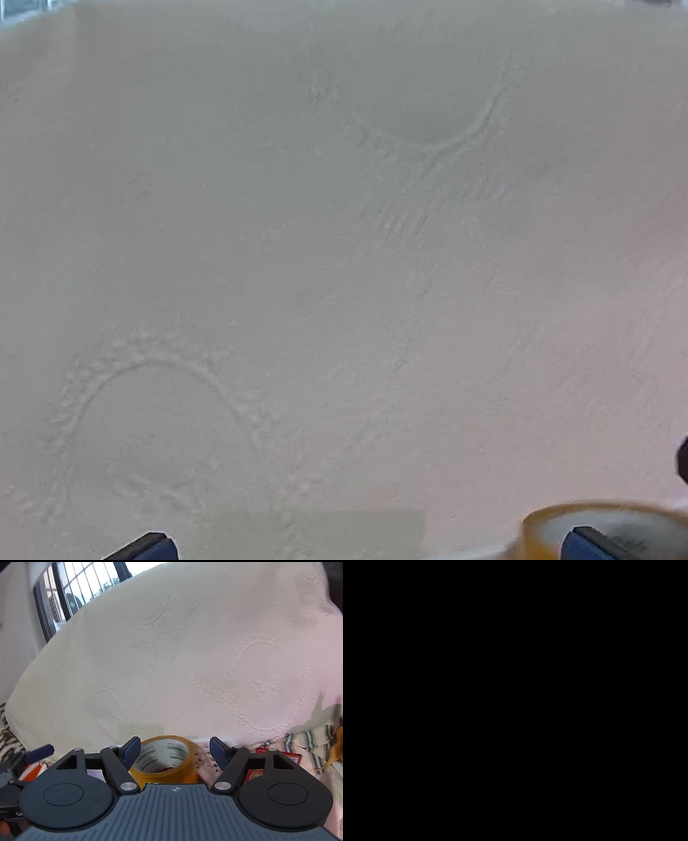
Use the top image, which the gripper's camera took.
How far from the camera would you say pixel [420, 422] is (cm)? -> 36.4 cm
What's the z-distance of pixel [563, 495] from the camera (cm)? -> 36.5 cm
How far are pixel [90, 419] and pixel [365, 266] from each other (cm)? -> 19.4 cm
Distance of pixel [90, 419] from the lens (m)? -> 0.347 m
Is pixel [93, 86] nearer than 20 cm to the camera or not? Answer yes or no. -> no
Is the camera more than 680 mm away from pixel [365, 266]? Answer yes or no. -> no
